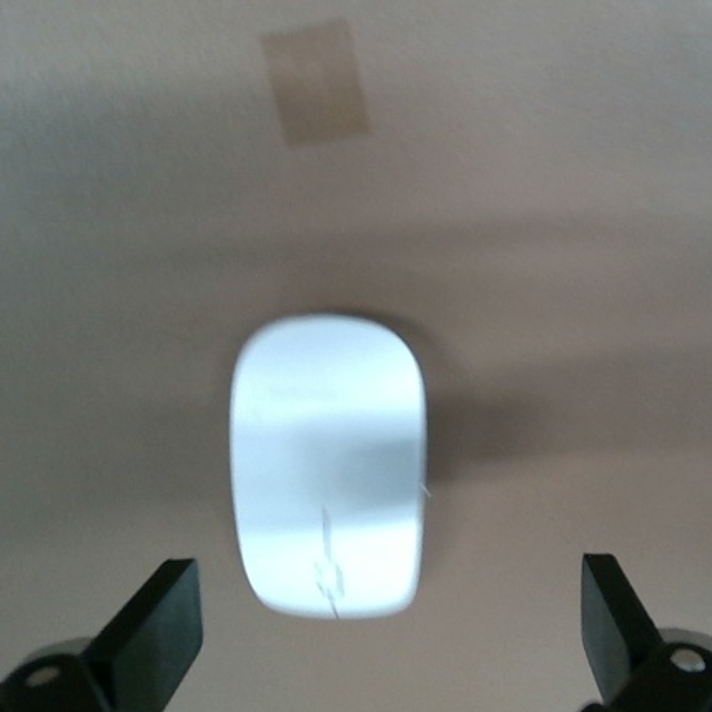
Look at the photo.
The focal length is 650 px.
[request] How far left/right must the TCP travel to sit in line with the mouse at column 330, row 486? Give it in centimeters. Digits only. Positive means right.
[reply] -2.3
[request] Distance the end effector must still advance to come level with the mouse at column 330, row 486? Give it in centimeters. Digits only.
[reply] 4.0
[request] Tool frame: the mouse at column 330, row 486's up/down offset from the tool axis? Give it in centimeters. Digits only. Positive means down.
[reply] -0.8
